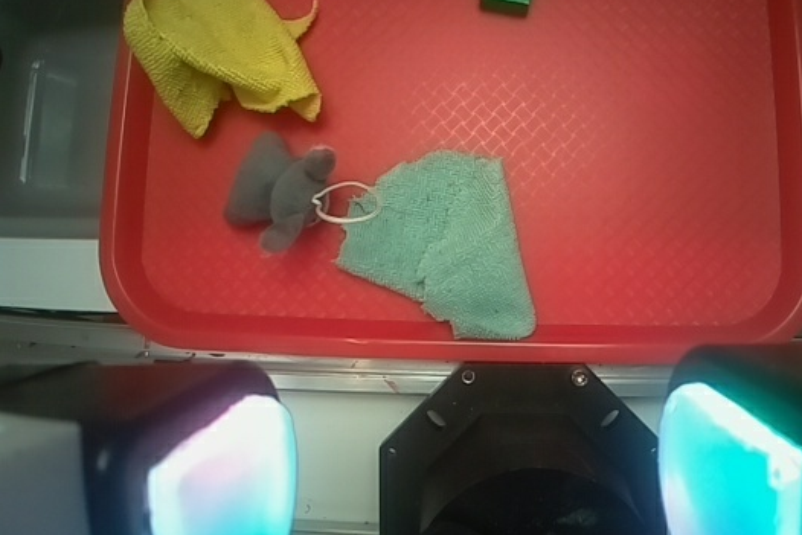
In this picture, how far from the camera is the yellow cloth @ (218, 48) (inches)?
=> 10.4
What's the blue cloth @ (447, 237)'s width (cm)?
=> 9.6
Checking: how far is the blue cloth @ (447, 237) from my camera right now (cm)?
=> 28.1
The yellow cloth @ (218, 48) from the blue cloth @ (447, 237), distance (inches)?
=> 6.3
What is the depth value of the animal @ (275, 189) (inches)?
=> 9.9
